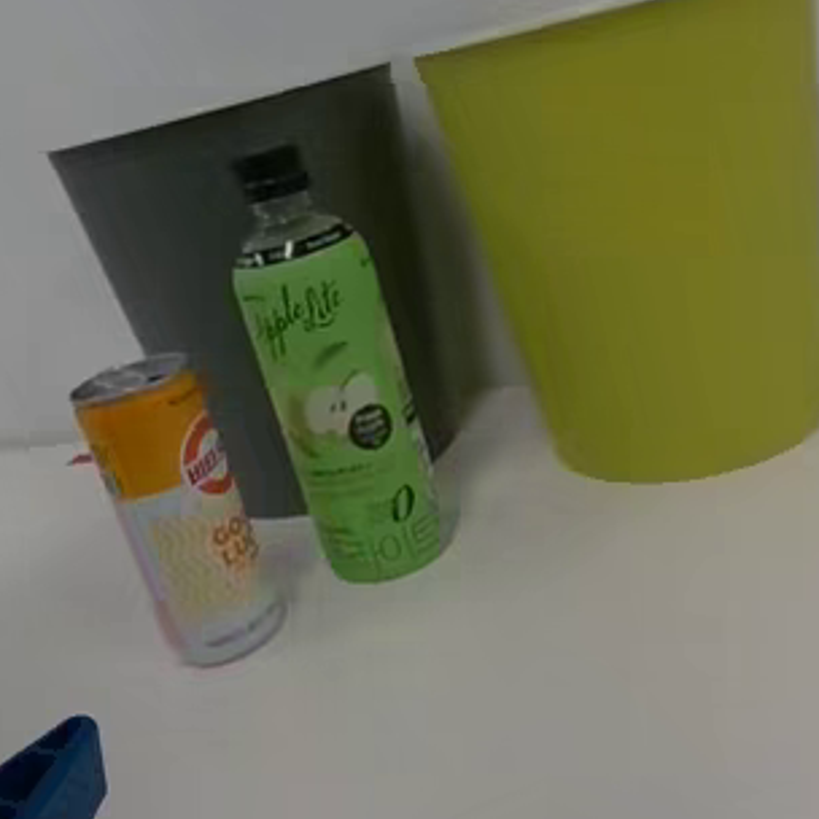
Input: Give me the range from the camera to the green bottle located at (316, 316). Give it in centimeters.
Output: About 46.2 centimeters
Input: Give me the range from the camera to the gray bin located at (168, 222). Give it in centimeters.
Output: About 52.7 centimeters
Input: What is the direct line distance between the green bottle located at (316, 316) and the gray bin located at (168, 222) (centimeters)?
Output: About 12.0 centimeters
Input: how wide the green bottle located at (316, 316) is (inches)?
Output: About 2.4 inches
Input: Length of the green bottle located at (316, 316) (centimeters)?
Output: About 20.5 centimeters
